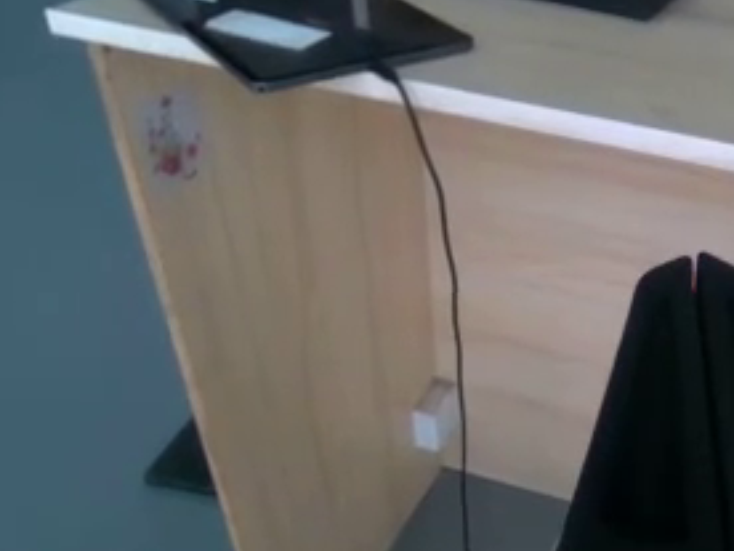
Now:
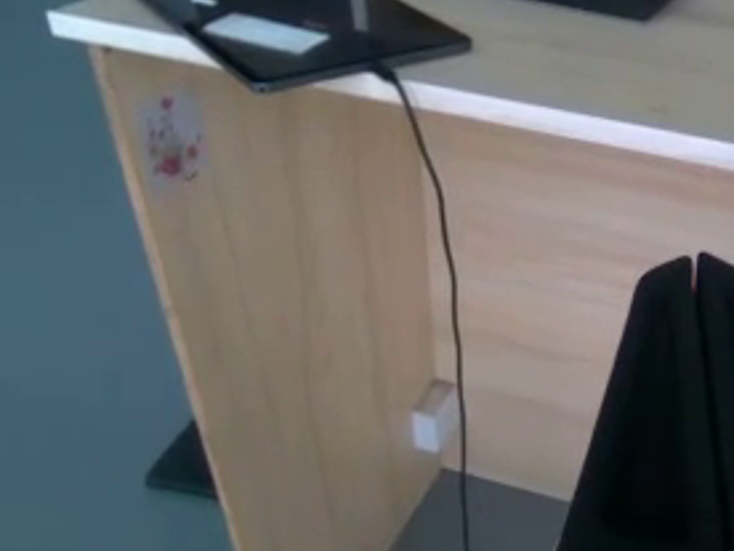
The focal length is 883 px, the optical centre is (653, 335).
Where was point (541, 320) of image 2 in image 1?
[541, 320]
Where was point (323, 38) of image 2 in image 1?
[324, 36]
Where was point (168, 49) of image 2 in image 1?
[168, 47]
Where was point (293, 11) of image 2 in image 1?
[295, 9]
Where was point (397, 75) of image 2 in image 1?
[398, 75]
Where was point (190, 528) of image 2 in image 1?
[188, 526]
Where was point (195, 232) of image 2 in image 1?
[195, 232]
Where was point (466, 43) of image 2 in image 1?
[468, 43]
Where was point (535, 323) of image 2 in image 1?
[536, 322]
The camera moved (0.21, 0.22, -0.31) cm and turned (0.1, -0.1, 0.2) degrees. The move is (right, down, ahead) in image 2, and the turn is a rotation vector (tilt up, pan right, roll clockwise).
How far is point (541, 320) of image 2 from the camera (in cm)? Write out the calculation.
Match in image 1: (541, 320)
Lens distortion: small
Corrected for the turn = (541, 320) rotated by (-0.1, 0.1, -0.2) degrees = (543, 322)
Shift in x = 543 - 541 = 2 px, too small to triangulate
Estimated depth: about 130.1 cm
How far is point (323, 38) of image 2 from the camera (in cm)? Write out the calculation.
Match in image 1: (324, 36)
Lens distortion: small
Corrected for the turn = (324, 36) rotated by (-0.1, 0.1, -0.2) degrees = (325, 39)
Shift in x = 325 - 323 = 2 px, too small to triangulate
Estimated depth: about 60.6 cm
